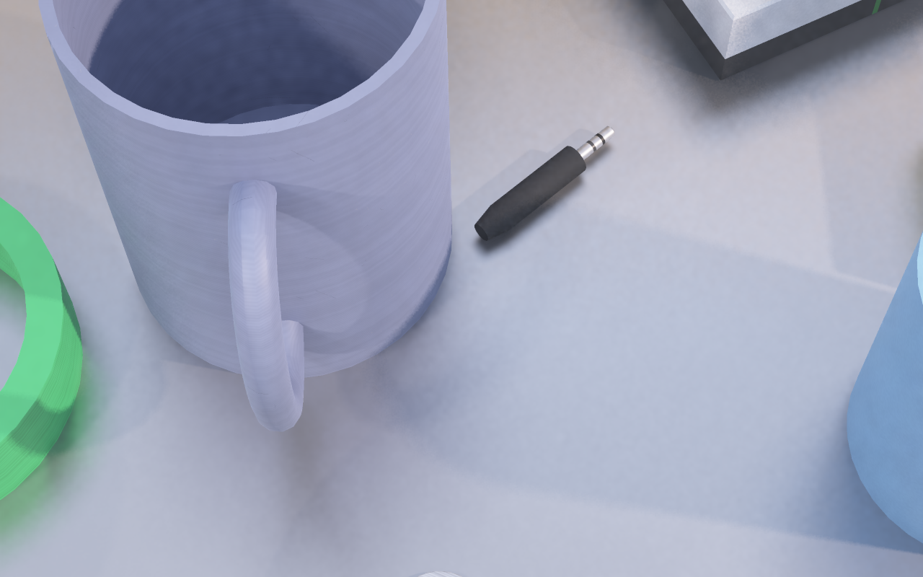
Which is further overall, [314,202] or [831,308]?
[831,308]

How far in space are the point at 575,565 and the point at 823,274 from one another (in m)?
0.107

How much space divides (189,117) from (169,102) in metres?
0.014

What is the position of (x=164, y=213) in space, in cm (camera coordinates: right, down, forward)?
(-6.6, -1.7, 37.8)

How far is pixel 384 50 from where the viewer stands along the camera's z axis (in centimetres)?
44.1

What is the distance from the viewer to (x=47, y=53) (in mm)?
493

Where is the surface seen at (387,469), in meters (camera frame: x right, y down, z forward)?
(-0.019, 0.046, 0.429)

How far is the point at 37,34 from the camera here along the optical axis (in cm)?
49.7

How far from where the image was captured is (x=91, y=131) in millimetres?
371

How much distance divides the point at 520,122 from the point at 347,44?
0.059 meters

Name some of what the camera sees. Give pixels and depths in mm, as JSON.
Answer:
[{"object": "mug", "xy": [293, 172], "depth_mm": 358}]

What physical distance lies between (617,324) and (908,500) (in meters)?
0.088

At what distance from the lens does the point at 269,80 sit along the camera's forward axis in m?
0.468

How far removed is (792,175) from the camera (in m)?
0.471

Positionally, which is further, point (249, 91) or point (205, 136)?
point (249, 91)

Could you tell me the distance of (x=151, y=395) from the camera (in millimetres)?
440

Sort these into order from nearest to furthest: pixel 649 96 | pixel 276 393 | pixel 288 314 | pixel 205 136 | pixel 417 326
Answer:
pixel 205 136 < pixel 276 393 < pixel 288 314 < pixel 417 326 < pixel 649 96

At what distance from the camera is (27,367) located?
417 millimetres
